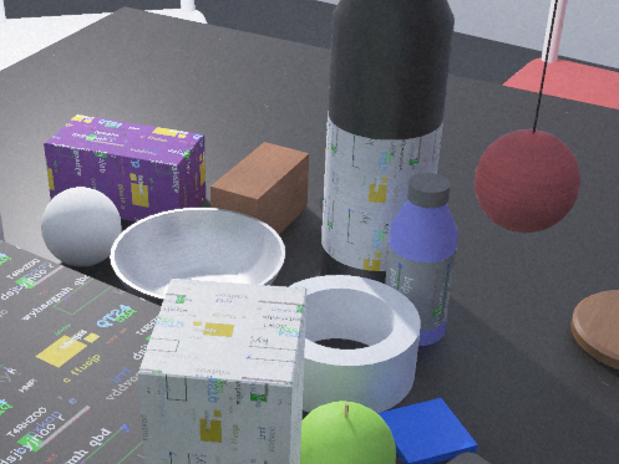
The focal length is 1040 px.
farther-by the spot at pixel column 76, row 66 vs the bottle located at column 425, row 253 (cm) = 50
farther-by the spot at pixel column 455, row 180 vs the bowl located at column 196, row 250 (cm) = 15
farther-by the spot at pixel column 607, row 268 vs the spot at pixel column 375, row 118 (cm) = 16
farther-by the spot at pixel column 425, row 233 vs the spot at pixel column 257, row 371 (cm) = 31
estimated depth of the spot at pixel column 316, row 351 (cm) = 72
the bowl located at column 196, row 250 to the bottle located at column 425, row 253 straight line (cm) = 22
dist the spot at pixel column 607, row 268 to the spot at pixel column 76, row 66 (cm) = 68
